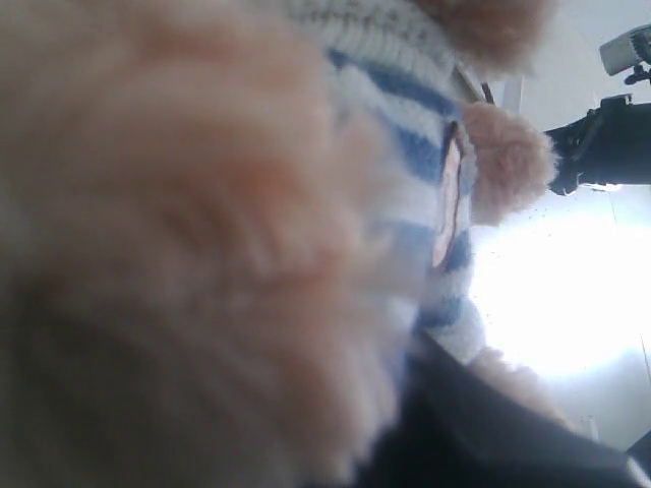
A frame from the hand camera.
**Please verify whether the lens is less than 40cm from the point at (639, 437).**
no

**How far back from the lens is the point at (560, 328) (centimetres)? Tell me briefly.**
From where the picture was taken, the point at (560, 328) is about 56.3cm away.

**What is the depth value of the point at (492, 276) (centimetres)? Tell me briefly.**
The camera sees the point at (492, 276) at a depth of 47.0cm.

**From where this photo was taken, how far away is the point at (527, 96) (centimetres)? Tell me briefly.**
Measured from the camera, the point at (527, 96) is 67.2cm away.

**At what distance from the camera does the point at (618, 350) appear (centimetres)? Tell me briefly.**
Seen from the camera, the point at (618, 350) lies at a depth of 70.1cm.

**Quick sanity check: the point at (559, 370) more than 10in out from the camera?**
yes

